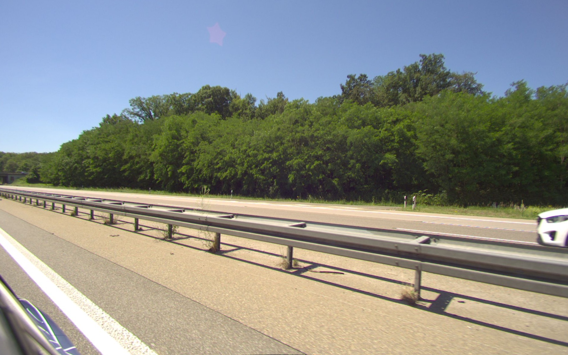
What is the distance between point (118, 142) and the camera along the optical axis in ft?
214

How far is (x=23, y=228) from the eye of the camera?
9.33m

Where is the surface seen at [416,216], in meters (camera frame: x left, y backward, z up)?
(-7.71, -16.67, -2.21)

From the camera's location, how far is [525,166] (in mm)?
32479

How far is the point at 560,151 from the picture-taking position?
38.0m

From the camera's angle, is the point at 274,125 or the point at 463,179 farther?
the point at 274,125

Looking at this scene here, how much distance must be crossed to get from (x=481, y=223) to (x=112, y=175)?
75646 millimetres

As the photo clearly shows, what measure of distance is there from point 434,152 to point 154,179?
152 ft

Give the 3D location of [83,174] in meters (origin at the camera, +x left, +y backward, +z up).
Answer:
(52.80, -79.46, 0.59)

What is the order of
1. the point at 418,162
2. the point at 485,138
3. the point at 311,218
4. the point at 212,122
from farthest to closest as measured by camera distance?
the point at 212,122, the point at 418,162, the point at 485,138, the point at 311,218

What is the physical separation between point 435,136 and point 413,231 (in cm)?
2754

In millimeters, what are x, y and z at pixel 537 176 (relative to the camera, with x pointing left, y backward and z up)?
(-29197, -33414, -13)

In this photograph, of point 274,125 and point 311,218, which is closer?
point 311,218

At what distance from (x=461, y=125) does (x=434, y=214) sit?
17.9m

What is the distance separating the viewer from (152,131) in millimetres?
59313

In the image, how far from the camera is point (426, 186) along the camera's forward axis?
35601mm

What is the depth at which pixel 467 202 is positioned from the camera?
33812 mm

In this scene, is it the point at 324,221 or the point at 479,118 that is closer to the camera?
the point at 324,221

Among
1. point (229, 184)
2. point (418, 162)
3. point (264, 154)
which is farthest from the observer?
point (229, 184)

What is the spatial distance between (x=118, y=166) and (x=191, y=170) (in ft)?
85.2

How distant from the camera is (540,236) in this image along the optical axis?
31.0 feet

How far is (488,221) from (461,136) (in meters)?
22.7

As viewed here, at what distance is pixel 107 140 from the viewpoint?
70.2 metres
